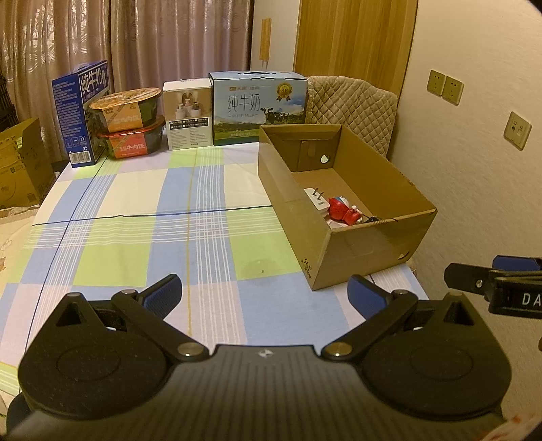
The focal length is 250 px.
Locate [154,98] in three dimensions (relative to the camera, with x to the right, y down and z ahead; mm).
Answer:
(-289, -304, 567)

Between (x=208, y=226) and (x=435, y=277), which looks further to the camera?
(x=435, y=277)

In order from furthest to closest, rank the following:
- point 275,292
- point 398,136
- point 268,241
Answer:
point 398,136 → point 268,241 → point 275,292

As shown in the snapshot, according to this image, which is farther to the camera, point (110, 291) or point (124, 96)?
point (124, 96)

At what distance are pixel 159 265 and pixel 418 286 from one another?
0.454m

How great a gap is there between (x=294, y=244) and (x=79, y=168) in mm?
655

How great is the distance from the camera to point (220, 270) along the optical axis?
40.2cm

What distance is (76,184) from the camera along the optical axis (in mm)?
540

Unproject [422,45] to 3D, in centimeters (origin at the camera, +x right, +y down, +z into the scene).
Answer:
(62.5, -67.1, 68.9)

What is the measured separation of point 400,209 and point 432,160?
1.884ft

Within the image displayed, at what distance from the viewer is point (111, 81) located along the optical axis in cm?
120.9

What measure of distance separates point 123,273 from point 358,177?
52.6 centimetres

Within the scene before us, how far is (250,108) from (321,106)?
0.296m

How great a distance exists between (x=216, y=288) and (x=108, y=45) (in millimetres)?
1601

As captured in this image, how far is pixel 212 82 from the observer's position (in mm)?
593

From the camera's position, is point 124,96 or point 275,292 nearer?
point 275,292

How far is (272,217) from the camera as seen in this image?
0.506 metres

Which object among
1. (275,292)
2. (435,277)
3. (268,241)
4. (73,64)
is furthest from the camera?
(73,64)

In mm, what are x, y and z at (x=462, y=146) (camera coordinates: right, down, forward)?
(682, -238, 657)

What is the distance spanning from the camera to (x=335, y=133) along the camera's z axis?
585mm

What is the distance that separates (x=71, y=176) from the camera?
56.4 centimetres

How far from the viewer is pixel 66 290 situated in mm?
324

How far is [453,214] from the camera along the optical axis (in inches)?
29.21
